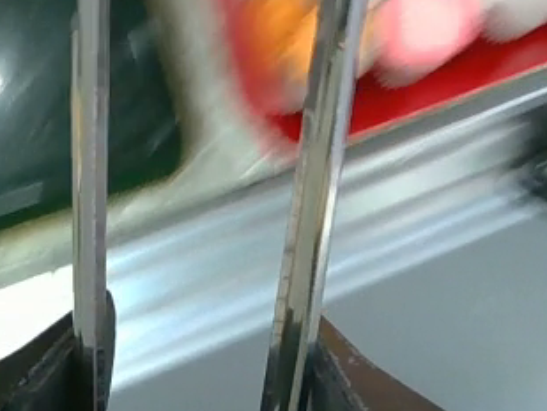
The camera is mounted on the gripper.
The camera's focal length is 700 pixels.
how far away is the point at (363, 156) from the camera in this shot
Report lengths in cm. 41.3 cm
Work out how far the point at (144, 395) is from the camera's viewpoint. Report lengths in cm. 42.6 cm
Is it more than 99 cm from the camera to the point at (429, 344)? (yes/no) no
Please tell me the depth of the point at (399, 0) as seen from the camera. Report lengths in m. 0.366 m
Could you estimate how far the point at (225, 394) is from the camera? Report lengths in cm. 44.9 cm
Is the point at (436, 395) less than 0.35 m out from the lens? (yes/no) no
